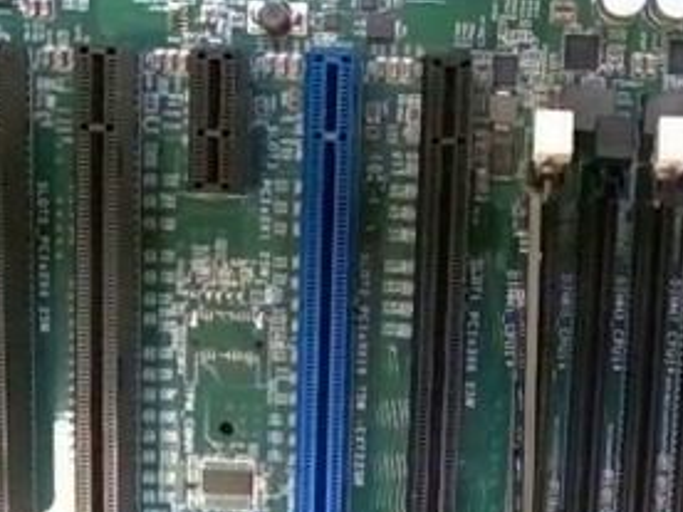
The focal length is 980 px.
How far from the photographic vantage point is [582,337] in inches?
6.95

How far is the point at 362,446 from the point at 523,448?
0.031 meters

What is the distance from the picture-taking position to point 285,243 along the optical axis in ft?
0.605

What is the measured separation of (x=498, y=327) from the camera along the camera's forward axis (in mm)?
180

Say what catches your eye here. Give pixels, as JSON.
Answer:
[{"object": "ram", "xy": [528, 436]}]

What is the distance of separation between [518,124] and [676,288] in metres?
0.042

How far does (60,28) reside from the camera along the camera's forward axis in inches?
7.37

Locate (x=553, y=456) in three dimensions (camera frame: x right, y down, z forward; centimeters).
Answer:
(4.0, 3.8, 17.9)

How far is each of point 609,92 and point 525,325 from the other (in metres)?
0.044

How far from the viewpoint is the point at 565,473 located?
0.585 feet

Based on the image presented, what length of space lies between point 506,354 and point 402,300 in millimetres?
22

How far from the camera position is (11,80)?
183 millimetres

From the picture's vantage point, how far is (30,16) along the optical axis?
188 millimetres

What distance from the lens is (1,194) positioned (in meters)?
0.181

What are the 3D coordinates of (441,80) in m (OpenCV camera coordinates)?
(0.018, -0.030, 0.171)
